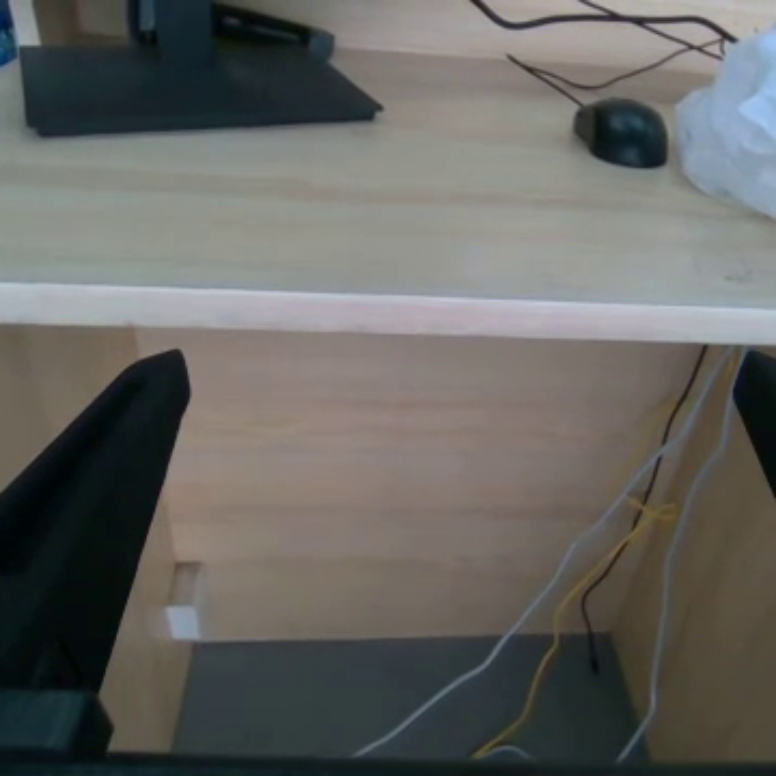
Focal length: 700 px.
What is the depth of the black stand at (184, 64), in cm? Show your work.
True span: about 22.4 cm
Edge pixels: (22, 72), (330, 57)
Span in the image = sqrt((330 - 22)^2 + (72 - 57)^2) = 308 px
Distance from the camera = focal length * true span / span in the image = 700 * 22.4 / 308 = 50.9 cm
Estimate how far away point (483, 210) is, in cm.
37.8
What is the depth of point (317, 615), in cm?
117.9
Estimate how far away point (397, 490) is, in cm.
101.0
